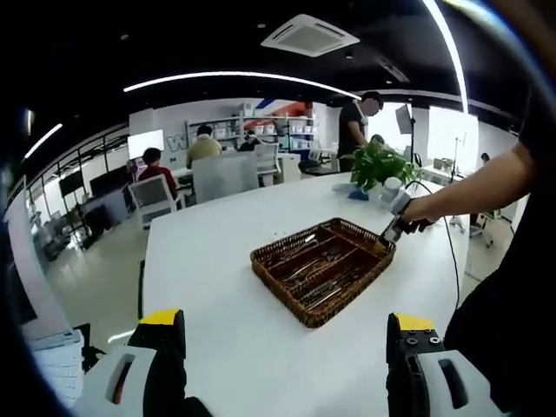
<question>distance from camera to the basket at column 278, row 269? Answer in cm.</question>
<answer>about 44.0 cm</answer>
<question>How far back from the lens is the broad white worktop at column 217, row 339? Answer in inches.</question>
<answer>about 11.1 in</answer>
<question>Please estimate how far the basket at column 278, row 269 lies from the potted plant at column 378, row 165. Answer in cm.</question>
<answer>about 68.2 cm</answer>
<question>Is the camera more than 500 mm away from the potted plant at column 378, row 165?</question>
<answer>yes</answer>
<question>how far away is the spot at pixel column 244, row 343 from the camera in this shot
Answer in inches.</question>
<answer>about 11.1 in</answer>
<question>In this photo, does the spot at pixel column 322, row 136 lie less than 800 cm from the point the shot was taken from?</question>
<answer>yes</answer>
